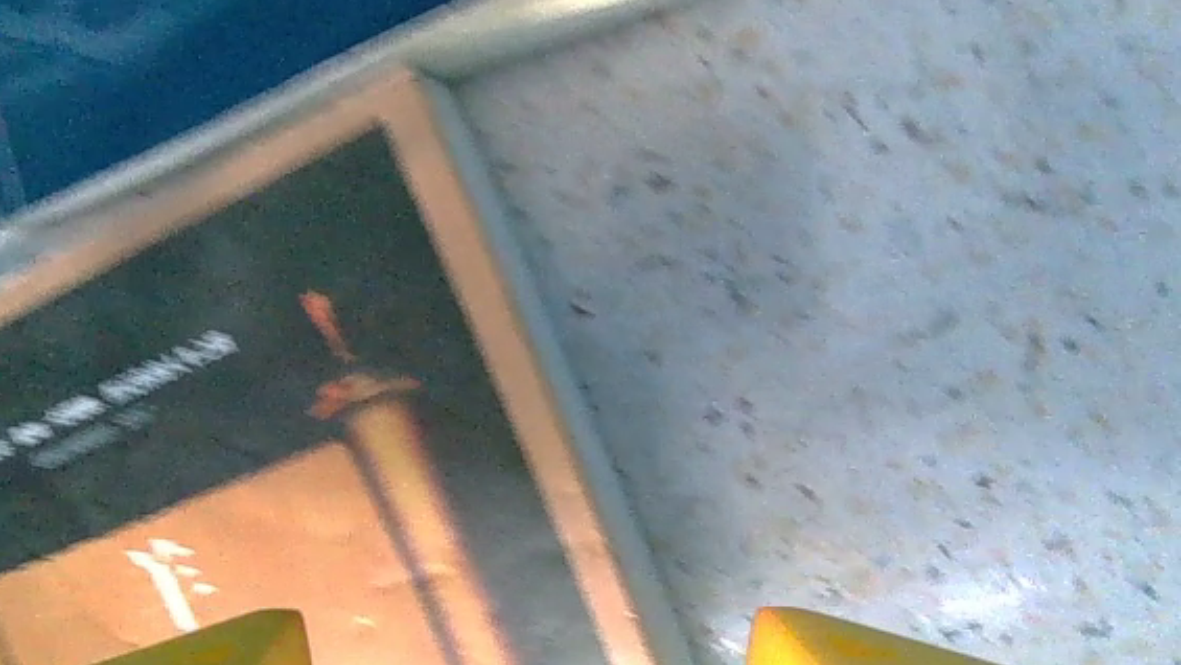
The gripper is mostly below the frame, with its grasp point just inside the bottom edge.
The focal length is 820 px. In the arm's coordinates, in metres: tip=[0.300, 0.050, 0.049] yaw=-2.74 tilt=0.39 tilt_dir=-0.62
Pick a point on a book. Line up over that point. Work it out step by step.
Book: pixel (272, 385)
Spot straight below the gripper: (560, 574)
Error right in the picture ≈ -0.042 m
Error up in the picture ≈ 0.026 m
Picture right, in the arm's axes = (cos(yaw), sin(yaw)) = (cos(-2.74), sin(-2.74)) = (-0.920, -0.391)
Picture up, in the arm's axes = (-sin(yaw), cos(yaw)) = (0.391, -0.920)
Move = error right × picture right + error up × picture up = -0.042 × (-0.920, -0.391) + 0.026 × (0.391, -0.920) = (0.049, -0.007) m
Goal = tip + move = (0.300, 0.050) + (0.049, -0.007) = (0.349, 0.043) m
Length of the move = √(0.049² + (-0.007)²) = 0.049 m
Lined up before moving (within 0.02 m)? 0.049 ≥ 0.02, so no
